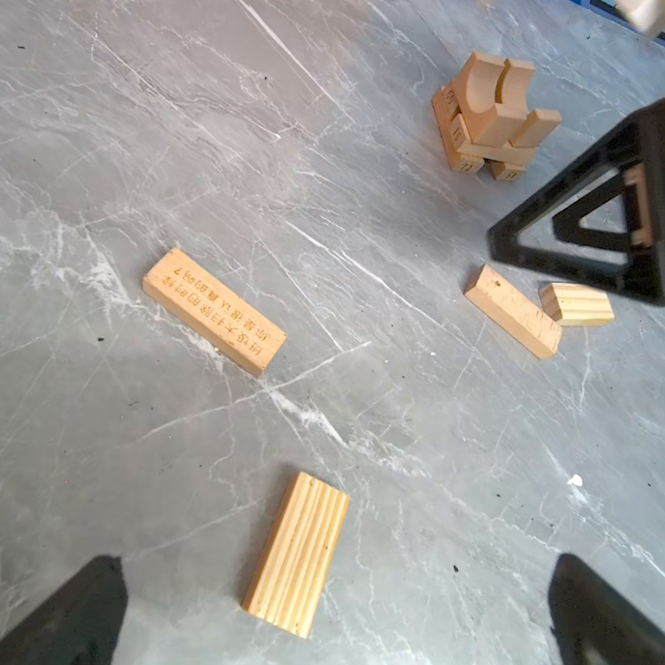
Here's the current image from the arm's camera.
- the grooved slab at 289,580 forward distance from tips along the tool axis: 6.9 cm.
- sideways move to the grooved slab at 289,580: Left by 2.0 cm.
